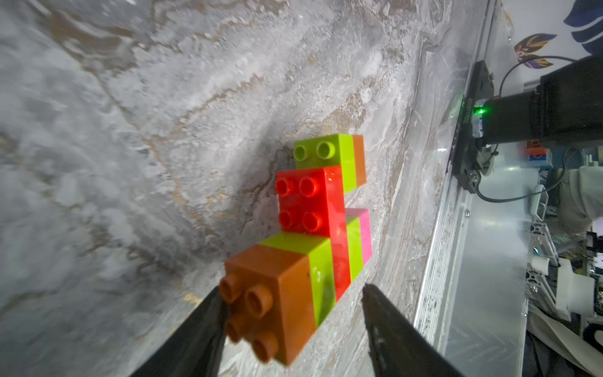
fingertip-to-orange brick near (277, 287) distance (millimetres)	30
